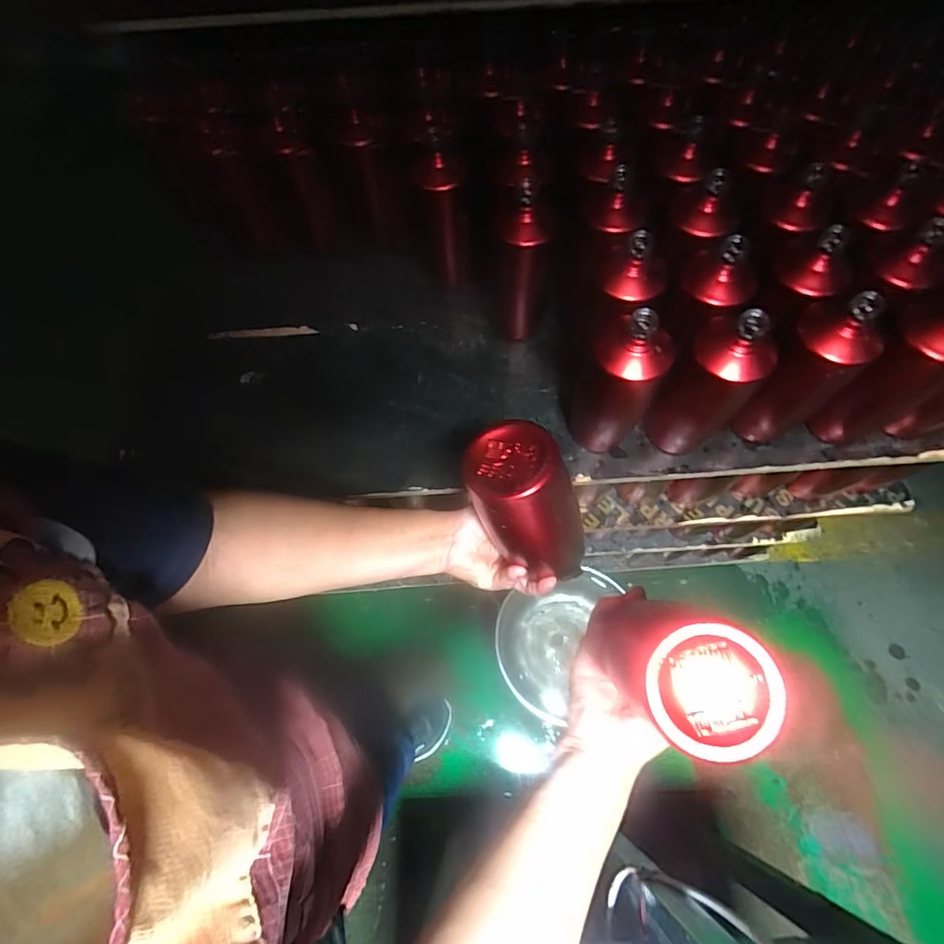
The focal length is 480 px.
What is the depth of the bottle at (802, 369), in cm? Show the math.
Endpoints: (734, 430), (883, 296)
True size ≈ 22.0 cm
Apparent size = √((883 - 734)² + (430 - 296)²) = 200 px
Depth = focal length · true size / apparent size = 480 · 22.0 / 200 = 52.8 cm
